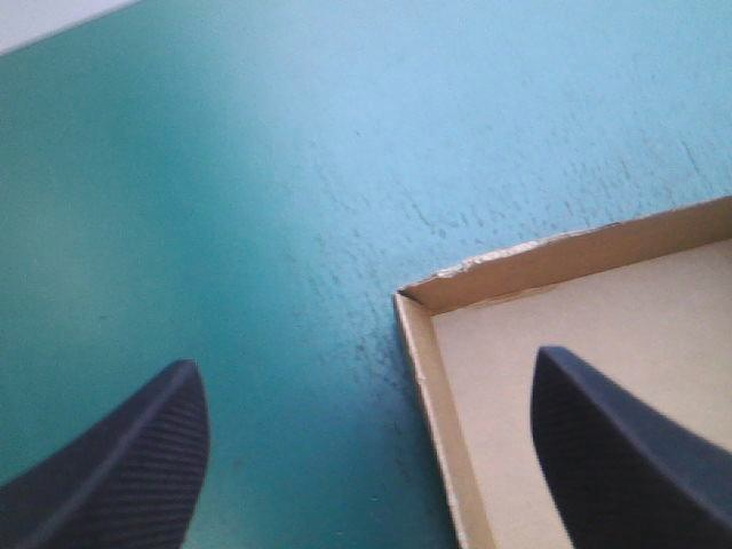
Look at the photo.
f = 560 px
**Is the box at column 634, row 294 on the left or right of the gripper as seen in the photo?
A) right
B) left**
A

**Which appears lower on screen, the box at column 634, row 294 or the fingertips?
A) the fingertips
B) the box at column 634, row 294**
A

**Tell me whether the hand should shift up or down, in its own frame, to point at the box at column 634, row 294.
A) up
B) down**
B

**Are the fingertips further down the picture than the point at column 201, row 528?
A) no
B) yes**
A

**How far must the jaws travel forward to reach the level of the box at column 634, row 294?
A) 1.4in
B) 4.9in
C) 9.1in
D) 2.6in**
C

